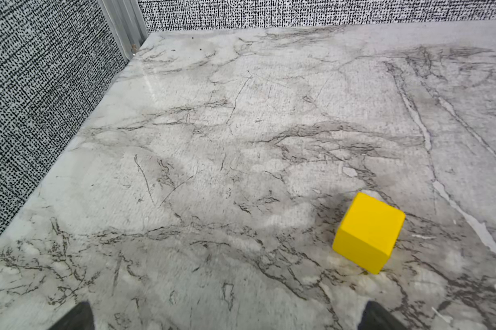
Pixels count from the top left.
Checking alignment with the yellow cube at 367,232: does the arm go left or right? right
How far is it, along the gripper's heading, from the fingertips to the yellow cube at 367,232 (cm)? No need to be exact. 6
